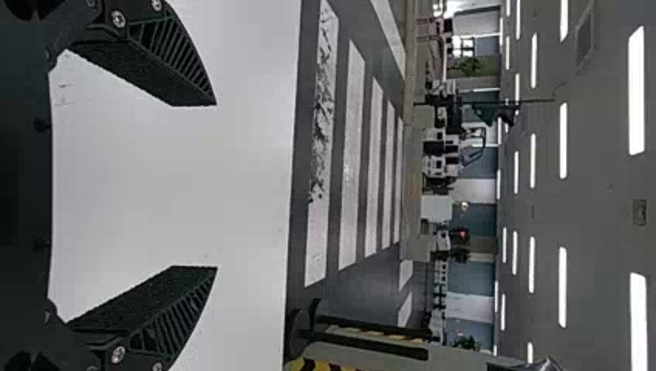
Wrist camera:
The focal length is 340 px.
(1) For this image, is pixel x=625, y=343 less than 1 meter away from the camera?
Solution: no
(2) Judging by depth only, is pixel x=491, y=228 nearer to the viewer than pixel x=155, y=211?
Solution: no
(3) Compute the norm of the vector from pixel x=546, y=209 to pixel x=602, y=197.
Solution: 2.58 meters
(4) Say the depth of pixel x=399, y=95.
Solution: 5.92 meters
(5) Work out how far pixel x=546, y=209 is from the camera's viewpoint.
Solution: 6.44 meters
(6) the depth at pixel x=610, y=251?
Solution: 3.78 meters
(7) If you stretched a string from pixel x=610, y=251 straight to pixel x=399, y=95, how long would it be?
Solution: 3.73 meters
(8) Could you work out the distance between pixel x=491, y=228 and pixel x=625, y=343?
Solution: 10.59 meters
